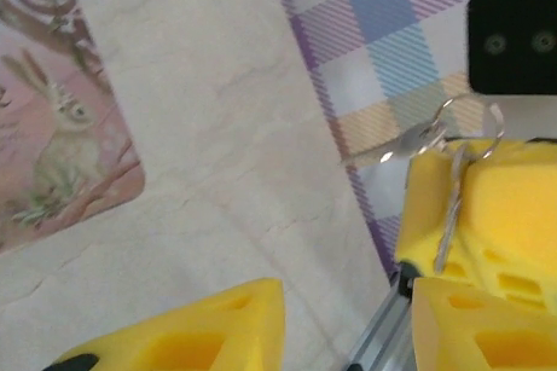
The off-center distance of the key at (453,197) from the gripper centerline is 1 in to the right.
